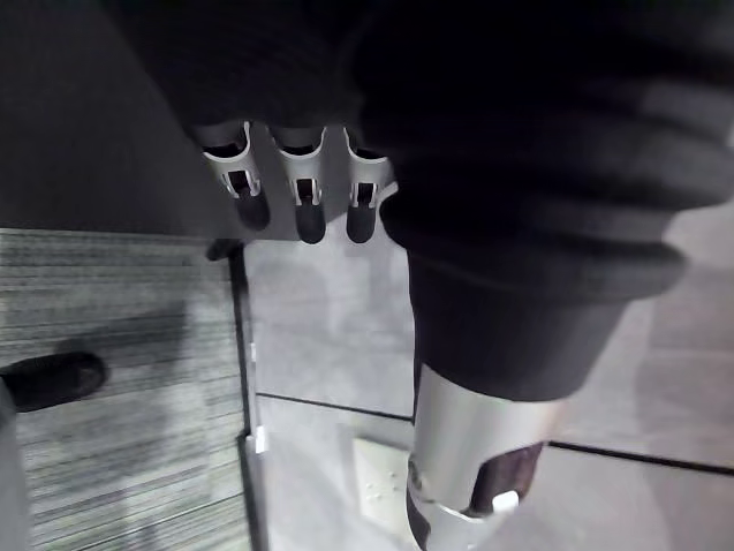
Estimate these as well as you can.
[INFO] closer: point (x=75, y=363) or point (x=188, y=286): Point (x=75, y=363).
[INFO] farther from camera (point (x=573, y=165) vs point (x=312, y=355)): Point (x=312, y=355).
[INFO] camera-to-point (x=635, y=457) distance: 10 inches.
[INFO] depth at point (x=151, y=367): 23 inches.
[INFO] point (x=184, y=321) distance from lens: 24 inches.
